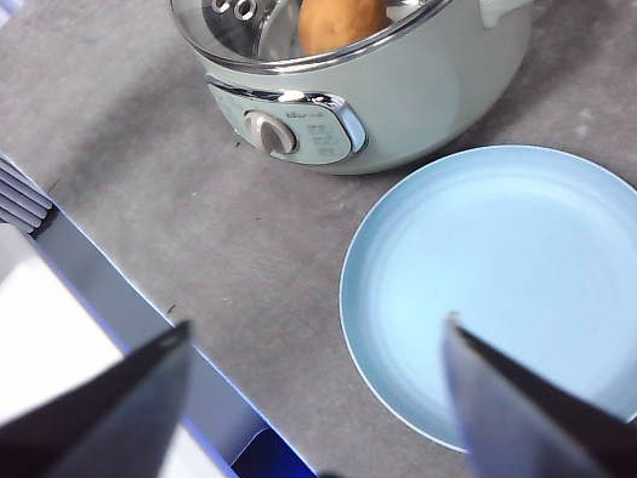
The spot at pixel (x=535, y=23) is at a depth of 433 mm.
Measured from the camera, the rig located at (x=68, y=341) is 464 mm away.
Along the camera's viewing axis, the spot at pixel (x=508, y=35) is 350 mm out.
